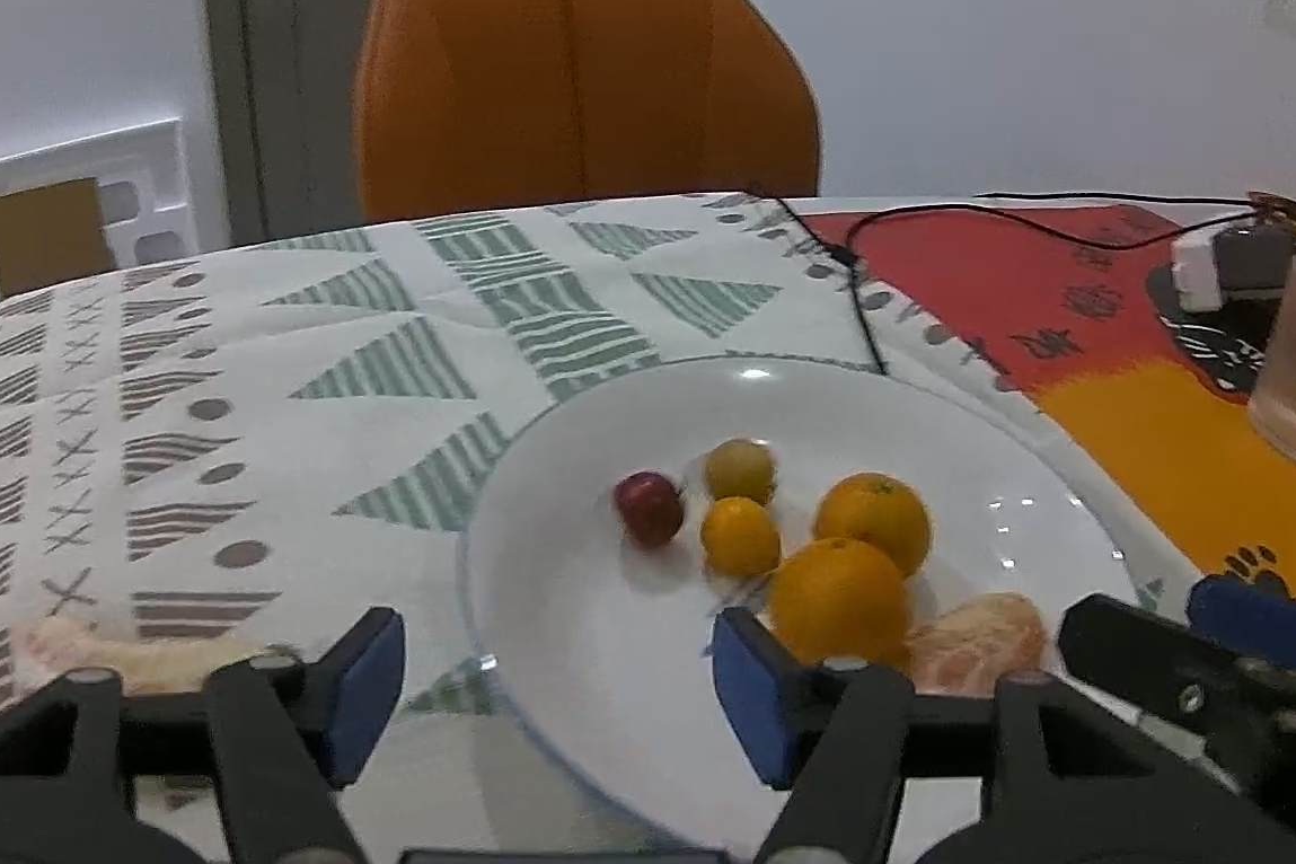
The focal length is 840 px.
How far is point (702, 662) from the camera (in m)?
0.24
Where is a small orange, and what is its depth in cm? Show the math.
Location: (742, 546)
Opposite edges: (730, 497), (749, 575)
Size in pixels = √((749 − 730)² + (575 − 497)²) = 80 px
Physical size ≈ 2.5 cm
Distance from the camera = focal length × physical size / size in pixels = 840 × 2.5 / 80 = 26.2 cm
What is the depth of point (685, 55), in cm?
77.4
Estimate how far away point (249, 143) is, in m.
1.51
